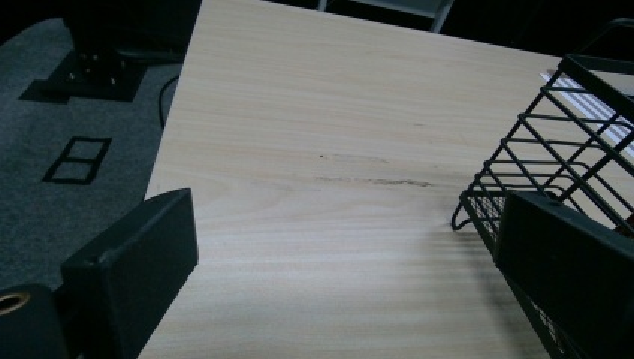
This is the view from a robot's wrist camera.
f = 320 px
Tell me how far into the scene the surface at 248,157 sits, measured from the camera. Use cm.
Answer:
About 23.9 centimetres from the camera.
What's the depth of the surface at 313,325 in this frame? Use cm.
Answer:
16.6 centimetres from the camera.
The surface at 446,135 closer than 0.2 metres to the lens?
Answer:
no
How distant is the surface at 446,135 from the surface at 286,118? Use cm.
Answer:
Straight line: 15.8 centimetres.
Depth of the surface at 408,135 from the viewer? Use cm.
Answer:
The camera is 30.3 centimetres from the surface at 408,135.
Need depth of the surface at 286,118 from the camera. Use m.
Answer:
Its depth is about 0.281 metres.
